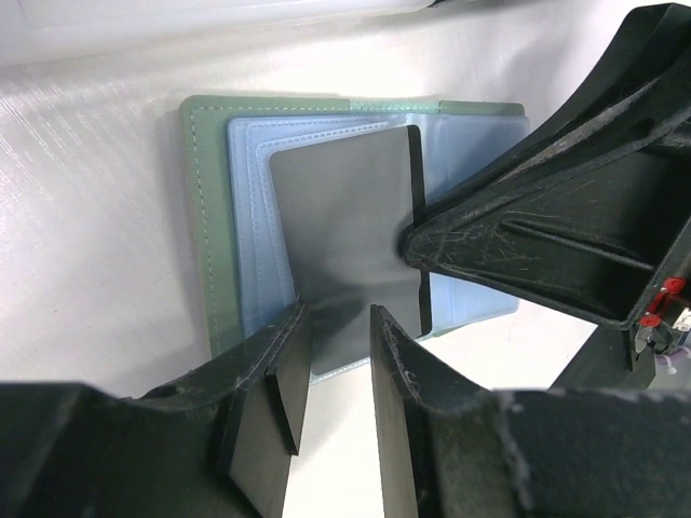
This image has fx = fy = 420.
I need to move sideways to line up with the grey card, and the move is 4 mm right.
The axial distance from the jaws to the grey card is 30 mm.
